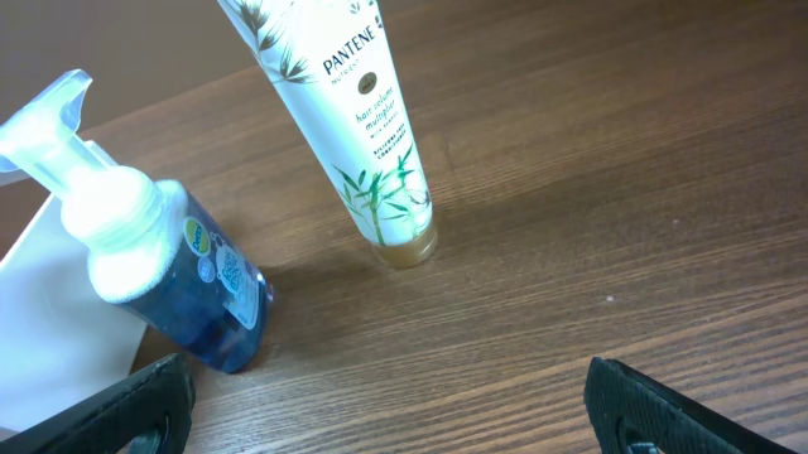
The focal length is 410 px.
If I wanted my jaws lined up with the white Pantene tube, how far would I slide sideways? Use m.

Left by 0.032 m.

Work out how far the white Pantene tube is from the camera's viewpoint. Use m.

0.152 m.

